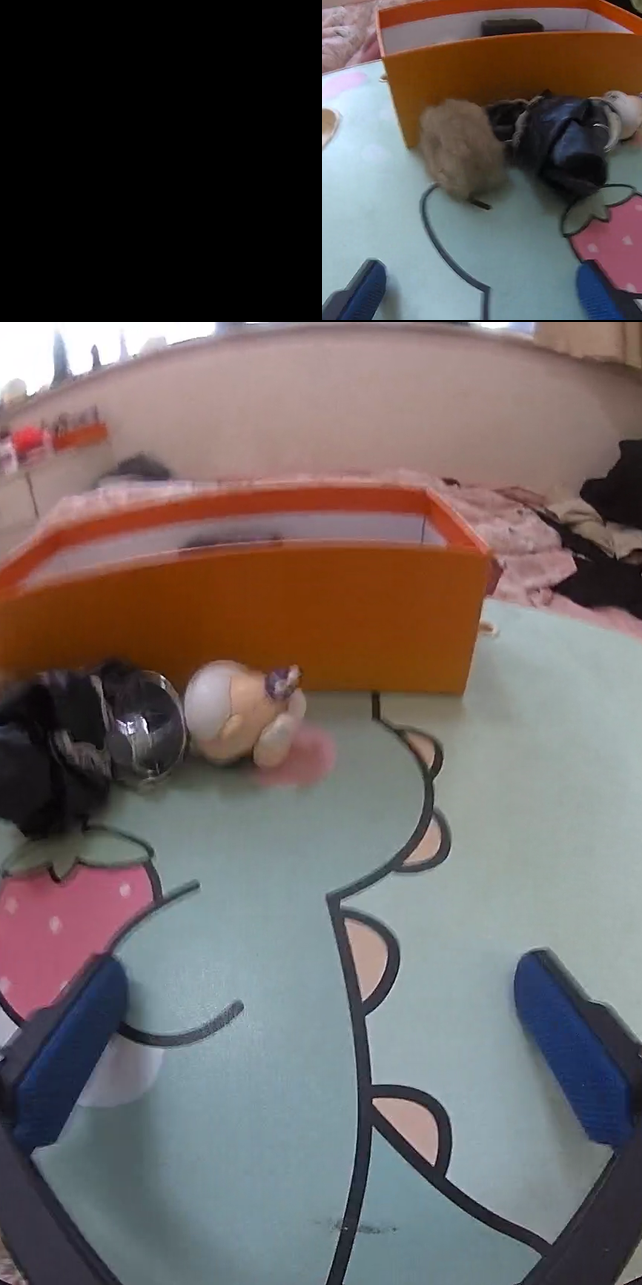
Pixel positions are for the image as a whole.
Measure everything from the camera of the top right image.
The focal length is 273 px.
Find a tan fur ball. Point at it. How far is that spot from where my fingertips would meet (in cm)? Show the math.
Where the fingertips would meet: pixel (479, 261), depth ≈ 13.1 cm
Tan fur ball: pixel (462, 155), depth ≈ 12.7 cm
Forward = object depth - fingertip depth = 12.7 - 13.1 = -0.4 cm
Right of the fingertips ≈ -0.8 cm
Down from the fingertips ≈ -5.1 cm
Straight-line distance = sqrt(forward^2 + right^2 + down^2) = sqrt((-0.4)^2 + (-0.8)^2 + (-5.1)^2) = 5.2 cm
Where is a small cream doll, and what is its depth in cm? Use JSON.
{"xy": [624, 112], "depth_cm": 15.1}
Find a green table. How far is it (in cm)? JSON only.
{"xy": [348, 247], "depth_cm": 12.9}
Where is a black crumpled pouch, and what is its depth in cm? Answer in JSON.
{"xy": [564, 145], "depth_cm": 11.2}
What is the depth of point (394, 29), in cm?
20.9
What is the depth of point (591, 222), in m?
0.136
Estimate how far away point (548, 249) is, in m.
0.128
